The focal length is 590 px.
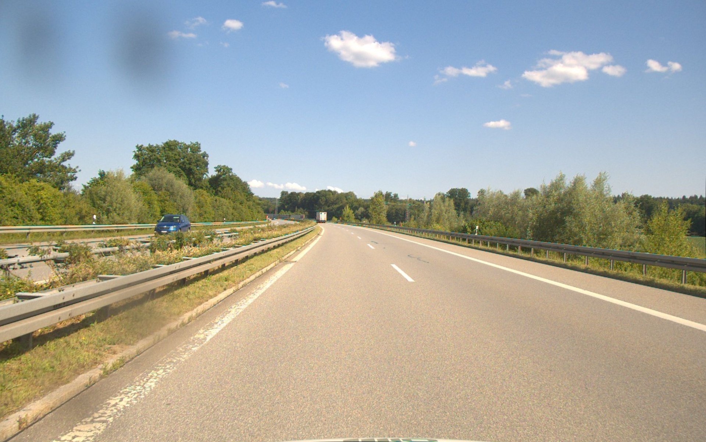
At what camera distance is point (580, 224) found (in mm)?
34760

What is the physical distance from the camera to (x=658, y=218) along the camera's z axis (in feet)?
75.2

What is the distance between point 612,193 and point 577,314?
32.1 metres

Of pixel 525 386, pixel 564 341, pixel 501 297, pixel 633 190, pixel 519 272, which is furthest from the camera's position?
pixel 633 190

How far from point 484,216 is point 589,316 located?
48156 mm

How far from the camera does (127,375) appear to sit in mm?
5804

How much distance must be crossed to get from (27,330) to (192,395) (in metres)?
1.58

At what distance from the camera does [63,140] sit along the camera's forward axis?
6416cm

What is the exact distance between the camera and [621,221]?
3326 centimetres

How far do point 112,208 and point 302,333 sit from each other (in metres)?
44.1

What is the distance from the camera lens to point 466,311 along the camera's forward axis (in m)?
10.2

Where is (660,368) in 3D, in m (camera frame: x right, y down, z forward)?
(3.20, 1.52, 6.30)

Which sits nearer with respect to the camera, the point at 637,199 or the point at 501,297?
the point at 501,297

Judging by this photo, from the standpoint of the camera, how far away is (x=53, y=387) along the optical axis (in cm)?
508

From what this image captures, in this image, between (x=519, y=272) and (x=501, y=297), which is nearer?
(x=501, y=297)

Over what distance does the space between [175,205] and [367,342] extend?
209 ft

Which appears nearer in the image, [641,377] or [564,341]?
[641,377]

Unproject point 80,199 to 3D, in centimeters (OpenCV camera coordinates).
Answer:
(-2289, -141, 4891)

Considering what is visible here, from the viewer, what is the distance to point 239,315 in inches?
379

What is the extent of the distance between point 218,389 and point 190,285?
6.95 metres

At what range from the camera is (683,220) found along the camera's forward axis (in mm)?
22722

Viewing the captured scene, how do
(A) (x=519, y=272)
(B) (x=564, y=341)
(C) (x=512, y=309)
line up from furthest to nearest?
1. (A) (x=519, y=272)
2. (C) (x=512, y=309)
3. (B) (x=564, y=341)

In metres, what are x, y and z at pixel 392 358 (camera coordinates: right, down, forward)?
(0.38, 1.52, 6.69)
